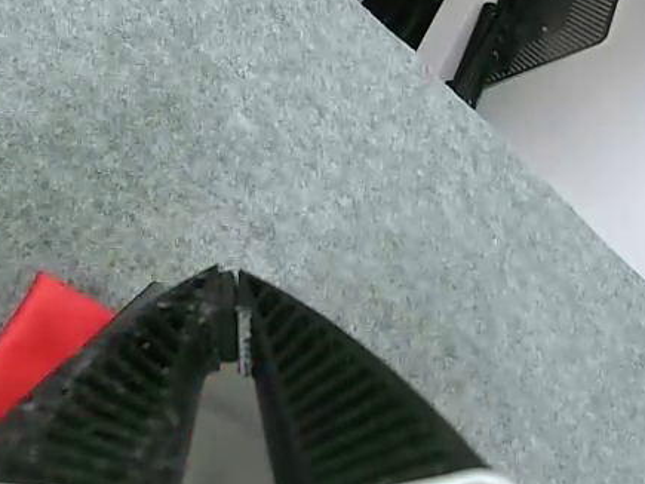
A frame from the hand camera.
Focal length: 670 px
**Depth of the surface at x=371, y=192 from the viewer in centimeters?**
About 37.0cm from the camera.

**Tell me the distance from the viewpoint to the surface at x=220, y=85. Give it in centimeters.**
The camera is 33.2cm from the surface at x=220, y=85.

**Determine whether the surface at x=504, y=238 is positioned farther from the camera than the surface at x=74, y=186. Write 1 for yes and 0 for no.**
1

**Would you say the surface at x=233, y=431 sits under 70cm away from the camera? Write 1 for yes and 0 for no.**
1

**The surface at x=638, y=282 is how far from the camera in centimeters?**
Looks like 46.6cm.

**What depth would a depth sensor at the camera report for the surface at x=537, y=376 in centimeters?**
The camera is 41.5cm from the surface at x=537, y=376.

